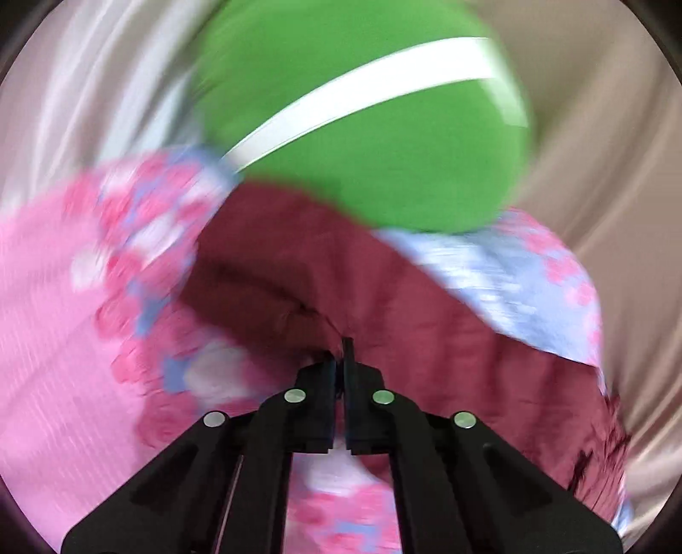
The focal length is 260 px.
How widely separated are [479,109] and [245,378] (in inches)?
9.70

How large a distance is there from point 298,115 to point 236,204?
7.2 centimetres

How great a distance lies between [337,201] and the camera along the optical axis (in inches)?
6.92

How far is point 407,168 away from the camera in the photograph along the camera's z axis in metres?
0.170

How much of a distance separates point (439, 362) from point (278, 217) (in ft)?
0.421

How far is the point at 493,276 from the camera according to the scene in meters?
0.208

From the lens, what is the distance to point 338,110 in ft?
0.478

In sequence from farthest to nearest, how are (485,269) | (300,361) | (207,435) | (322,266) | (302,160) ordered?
(485,269)
(302,160)
(322,266)
(300,361)
(207,435)

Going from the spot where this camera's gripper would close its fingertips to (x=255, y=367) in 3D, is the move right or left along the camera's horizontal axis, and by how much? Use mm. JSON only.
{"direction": "left", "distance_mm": 39}

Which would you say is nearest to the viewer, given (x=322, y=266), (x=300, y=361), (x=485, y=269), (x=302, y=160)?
(x=300, y=361)

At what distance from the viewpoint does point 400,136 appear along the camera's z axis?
6.22 inches

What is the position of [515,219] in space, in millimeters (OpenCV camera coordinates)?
(205, -69, 250)

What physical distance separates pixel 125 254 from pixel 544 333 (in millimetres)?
344

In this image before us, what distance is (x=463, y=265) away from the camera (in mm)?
202

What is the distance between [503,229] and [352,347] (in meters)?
0.228

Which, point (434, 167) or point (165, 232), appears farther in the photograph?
point (434, 167)

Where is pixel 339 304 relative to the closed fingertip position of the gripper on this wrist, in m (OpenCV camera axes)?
(0.000, -0.022, 0.002)

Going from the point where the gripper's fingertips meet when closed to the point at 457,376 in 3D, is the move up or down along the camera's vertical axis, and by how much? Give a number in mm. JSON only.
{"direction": "down", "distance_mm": 28}

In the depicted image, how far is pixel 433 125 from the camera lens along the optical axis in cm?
15.7

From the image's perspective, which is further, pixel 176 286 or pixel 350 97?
pixel 350 97

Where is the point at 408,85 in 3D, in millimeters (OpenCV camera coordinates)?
(47, -131, 138)

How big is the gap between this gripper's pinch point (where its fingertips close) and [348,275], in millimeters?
38

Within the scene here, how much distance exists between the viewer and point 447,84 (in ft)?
0.460

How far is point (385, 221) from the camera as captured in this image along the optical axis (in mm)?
187

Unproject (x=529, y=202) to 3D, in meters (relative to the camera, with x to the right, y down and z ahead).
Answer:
(0.246, -0.099, 0.263)

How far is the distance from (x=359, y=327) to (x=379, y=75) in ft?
0.522

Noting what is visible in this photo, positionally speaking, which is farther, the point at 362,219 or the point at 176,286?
the point at 362,219
